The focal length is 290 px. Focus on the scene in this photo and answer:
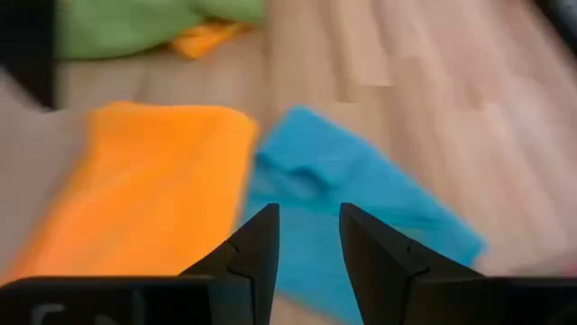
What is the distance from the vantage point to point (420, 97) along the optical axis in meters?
0.315

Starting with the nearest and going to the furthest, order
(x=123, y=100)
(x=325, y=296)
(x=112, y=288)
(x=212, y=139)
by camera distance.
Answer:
(x=112, y=288) < (x=325, y=296) < (x=212, y=139) < (x=123, y=100)

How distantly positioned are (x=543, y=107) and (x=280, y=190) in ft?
1.032

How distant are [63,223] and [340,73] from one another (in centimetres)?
28.7

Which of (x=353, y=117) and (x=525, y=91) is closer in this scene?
(x=353, y=117)

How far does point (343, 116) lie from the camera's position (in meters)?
0.294

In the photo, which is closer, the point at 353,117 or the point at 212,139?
the point at 212,139

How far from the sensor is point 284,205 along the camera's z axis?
232 mm

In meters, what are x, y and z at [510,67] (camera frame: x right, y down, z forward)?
(0.271, -0.118, 0.352)

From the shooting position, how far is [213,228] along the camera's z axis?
0.208 m

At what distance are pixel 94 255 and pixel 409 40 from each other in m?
0.394

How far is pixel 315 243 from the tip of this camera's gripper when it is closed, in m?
0.115

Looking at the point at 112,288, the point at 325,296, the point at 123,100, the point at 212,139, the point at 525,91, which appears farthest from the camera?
the point at 525,91

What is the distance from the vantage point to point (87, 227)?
0.211 m

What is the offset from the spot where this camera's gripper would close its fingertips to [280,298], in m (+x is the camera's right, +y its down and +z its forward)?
(-0.015, 0.076, 0.097)

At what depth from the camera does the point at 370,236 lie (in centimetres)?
7.8

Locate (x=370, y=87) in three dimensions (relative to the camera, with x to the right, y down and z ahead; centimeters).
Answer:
(9.0, -8.3, 31.6)

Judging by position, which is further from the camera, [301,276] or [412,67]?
[412,67]

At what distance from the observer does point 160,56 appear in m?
0.315

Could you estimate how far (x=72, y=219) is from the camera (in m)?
0.213

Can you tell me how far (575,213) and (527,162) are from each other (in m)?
0.057

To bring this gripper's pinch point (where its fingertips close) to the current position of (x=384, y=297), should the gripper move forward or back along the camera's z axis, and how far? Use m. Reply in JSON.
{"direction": "back", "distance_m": 0.038}

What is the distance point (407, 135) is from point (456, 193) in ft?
0.227

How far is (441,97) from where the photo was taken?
317mm

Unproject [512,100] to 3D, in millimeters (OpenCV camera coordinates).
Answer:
(252, -71, 324)

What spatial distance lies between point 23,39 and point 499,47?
18.76 inches

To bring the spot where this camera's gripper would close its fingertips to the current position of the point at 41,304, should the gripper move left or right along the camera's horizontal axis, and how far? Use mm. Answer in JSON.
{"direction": "left", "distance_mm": 40}
